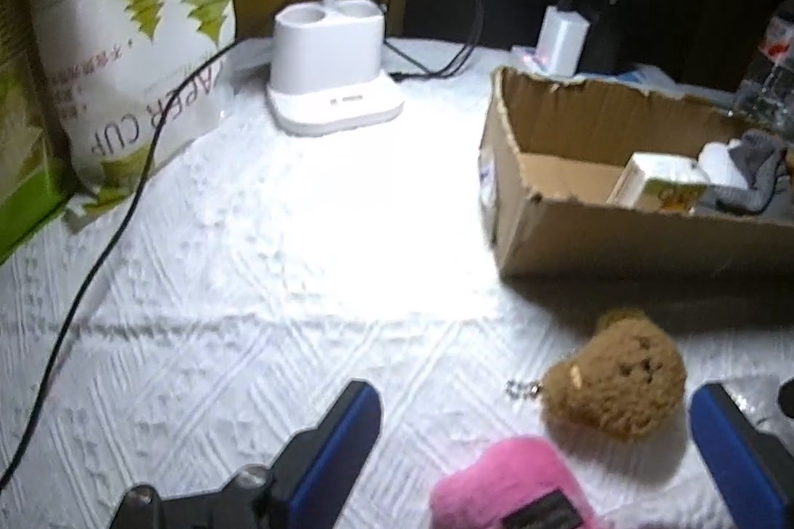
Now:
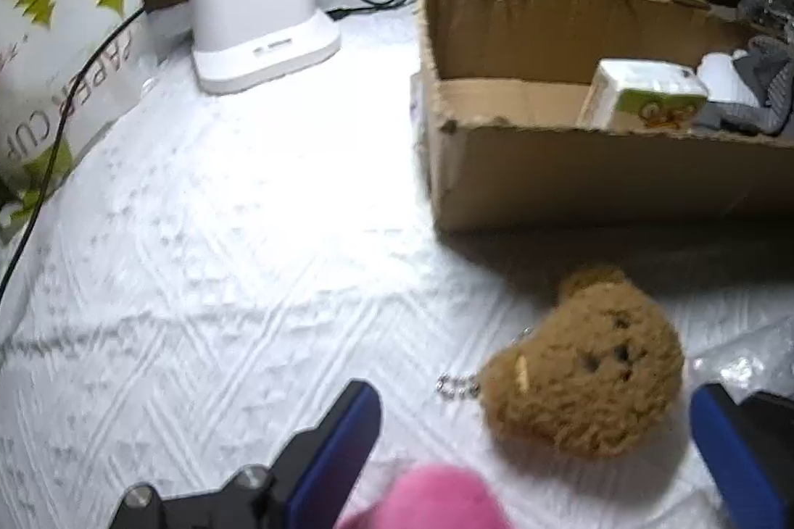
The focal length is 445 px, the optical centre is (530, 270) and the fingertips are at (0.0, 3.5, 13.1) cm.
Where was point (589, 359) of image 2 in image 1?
[623, 368]
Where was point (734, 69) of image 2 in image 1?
[729, 157]
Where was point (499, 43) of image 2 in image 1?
[546, 125]
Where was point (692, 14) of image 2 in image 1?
[699, 110]
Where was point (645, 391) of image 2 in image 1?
[662, 391]
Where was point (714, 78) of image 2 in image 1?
[712, 164]
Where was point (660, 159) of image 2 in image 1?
[673, 232]
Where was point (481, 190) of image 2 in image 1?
[544, 247]
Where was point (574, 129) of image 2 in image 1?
[620, 208]
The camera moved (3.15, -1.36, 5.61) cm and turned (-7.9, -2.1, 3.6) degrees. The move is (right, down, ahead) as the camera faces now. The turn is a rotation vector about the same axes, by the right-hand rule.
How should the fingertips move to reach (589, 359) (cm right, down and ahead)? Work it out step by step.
In image 1: (623, 368)
Lens distortion: small
Corrected for the turn = (623, 368) rotated by (7.9, 2.1, -3.6) degrees = (642, 299)
Parallax in y = 299 - 359 = -60 px
Pixels from centre = 299 - 270 = 29 px
Depth = (focal length × move down - pixels from centre × move ahead) / parallax = (445 × (-1.36) - 29 × 5.61) / (-60) = (-605.2 - 162.69) / (-60) = -767.89 / (-60) = 12.8 cm
Right of the camera = (x - centre x) × depth / focal length = (589 - 530) × 12.8 / 445 = 1.7 cm
Down from the camera = (y - centre y) × depth / focal length = (359 - 270) × 12.8 / 445 = 2.6 cm
From the fingertips = (right, down, depth) - fingertips = (1.7, 2.6, 12.8) - (0.0, 3.5, 13.1) = (1.7, -0.9, -0.3) cm
Between the fingers? yes
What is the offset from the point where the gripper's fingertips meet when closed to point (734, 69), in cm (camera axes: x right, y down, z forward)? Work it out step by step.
In image 1: (729, 157)
Lens distortion: too large to triangulate
Depth ≈ 24.4 cm
Right of the camera ≈ 13.2 cm
Down from the camera ≈ -13.0 cm
From the fingertips = (right, down, depth) - fingertips = (13.2, -13.0, 24.4) - (0.0, 3.5, 13.1) = (13.2, -16.5, 11.3) cm
Between the fingers? no
